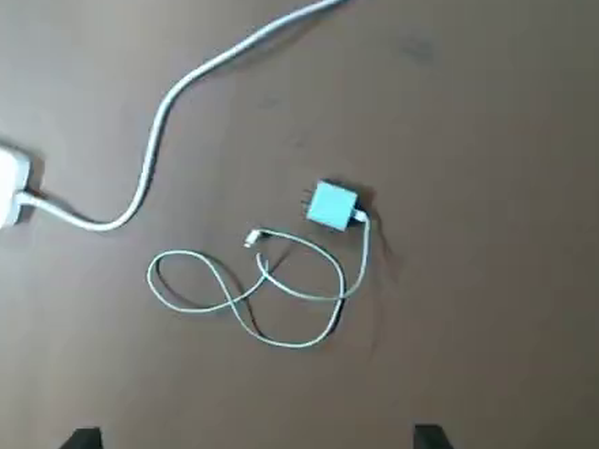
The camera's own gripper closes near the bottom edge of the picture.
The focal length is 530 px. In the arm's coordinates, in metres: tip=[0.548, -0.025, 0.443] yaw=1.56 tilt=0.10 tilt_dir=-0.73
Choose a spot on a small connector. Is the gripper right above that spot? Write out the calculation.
Small connector: at (334, 210)
Going straight down, the gripper lands at: (312, 219)
Error right in the image ≈ 0.024 m
Error up in the image ≈ 0.013 m
Image right, in the arm's axes = (cos(yaw), sin(yaw)) = (cos(1.56), sin(1.56)) = (0.011, 1.000)
Image up, in the arm's axes = (-sin(yaw), cos(yaw)) = (-1.000, 0.011)
Move = error right × image right + error up × image up = 0.024 × (0.011, 1.000) + 0.013 × (-1.000, 0.011) = (-0.013, 0.024) m
Target = tip + move = (0.548, -0.025) + (-0.013, 0.024) = (0.535, -0.001) m
Length of the move = √((-0.013)² + 0.024²) = 0.027 m
Lined up (within 0.02 m)? 0.027 ≥ 0.02, so no
